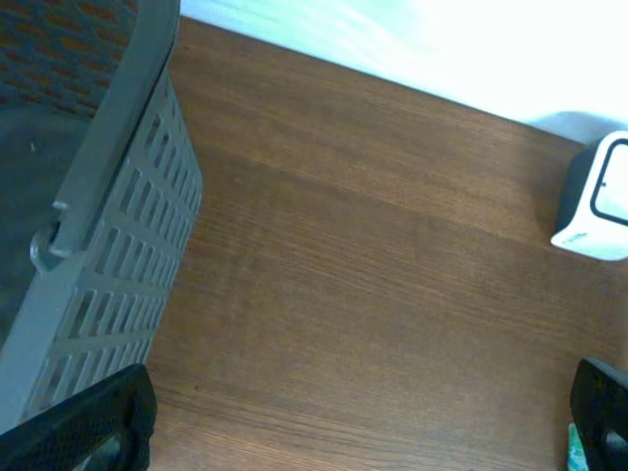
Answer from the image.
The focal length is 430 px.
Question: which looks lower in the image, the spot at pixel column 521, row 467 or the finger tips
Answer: The spot at pixel column 521, row 467

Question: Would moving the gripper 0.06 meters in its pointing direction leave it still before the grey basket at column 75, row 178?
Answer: Yes

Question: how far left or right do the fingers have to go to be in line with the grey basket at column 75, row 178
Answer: Left by 120 millimeters

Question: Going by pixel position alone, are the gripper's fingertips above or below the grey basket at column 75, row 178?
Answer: Below

